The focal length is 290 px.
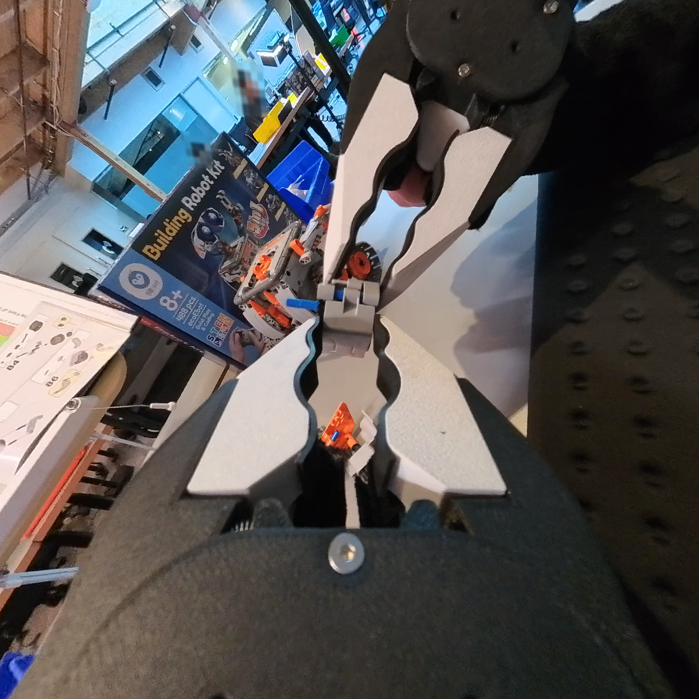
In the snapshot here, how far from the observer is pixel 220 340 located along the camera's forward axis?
0.44 m

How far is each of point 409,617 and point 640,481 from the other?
15.0 centimetres

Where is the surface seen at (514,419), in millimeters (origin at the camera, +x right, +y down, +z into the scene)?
(110, 47, 196)

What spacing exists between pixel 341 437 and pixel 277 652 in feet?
0.75

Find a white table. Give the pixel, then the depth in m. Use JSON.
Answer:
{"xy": [473, 302], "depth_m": 0.264}

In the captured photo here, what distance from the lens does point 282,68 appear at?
102.79 inches

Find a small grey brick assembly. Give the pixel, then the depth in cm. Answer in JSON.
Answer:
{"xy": [346, 338], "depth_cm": 14.3}

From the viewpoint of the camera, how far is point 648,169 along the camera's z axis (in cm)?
20.1

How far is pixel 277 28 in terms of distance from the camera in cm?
421.3

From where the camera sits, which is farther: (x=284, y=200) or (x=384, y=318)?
(x=284, y=200)

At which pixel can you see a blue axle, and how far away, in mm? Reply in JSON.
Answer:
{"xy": [300, 302], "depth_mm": 150}

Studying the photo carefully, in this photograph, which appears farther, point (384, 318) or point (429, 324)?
point (429, 324)

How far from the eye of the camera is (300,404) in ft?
0.28

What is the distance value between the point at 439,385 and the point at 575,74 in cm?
23.6

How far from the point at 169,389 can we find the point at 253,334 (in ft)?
3.95

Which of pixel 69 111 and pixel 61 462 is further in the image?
pixel 69 111

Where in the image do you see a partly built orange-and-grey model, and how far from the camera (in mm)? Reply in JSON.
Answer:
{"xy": [276, 272], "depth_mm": 295}

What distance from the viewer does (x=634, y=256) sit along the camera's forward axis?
0.584 ft

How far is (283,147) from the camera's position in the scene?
7.824ft

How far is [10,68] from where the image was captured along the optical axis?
13.102 ft

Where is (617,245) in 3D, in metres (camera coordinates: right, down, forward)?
(0.171, -0.066, 0.187)

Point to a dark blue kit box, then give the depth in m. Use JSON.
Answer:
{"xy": [189, 264], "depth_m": 0.412}
